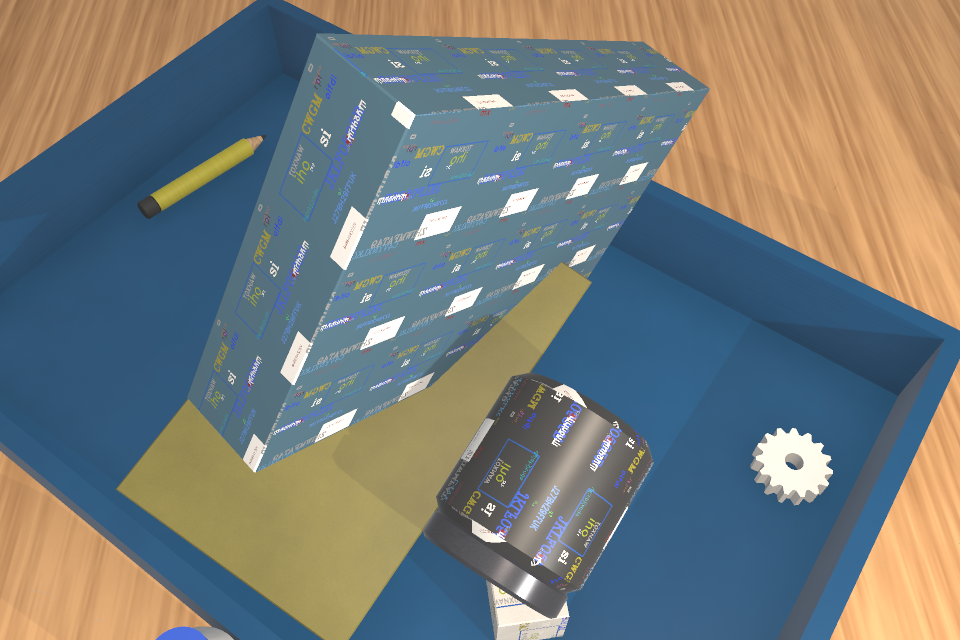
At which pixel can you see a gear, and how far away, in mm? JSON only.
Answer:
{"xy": [786, 477], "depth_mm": 552}

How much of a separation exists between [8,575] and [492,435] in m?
0.32

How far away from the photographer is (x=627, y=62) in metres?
0.47

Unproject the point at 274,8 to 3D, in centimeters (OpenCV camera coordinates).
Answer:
(-17.2, -26.1, 72.5)

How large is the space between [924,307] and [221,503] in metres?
0.52

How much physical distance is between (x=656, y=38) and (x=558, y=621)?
1.868 feet

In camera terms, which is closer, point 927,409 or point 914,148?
point 927,409

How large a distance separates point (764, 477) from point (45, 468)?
0.43m

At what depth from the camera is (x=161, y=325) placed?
2.063 feet

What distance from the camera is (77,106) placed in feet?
2.50

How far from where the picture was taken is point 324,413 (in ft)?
1.34

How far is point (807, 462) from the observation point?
0.56 metres

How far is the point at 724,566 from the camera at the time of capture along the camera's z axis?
53.2cm

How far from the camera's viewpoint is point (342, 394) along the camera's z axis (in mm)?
409

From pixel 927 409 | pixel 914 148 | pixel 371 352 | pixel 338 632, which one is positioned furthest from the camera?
pixel 914 148

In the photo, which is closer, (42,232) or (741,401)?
(741,401)

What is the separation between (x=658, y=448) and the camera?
57.7cm

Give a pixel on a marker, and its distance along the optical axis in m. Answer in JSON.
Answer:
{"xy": [198, 176], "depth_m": 0.695}

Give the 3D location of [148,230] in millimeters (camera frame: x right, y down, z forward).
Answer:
(-260, -70, 680)
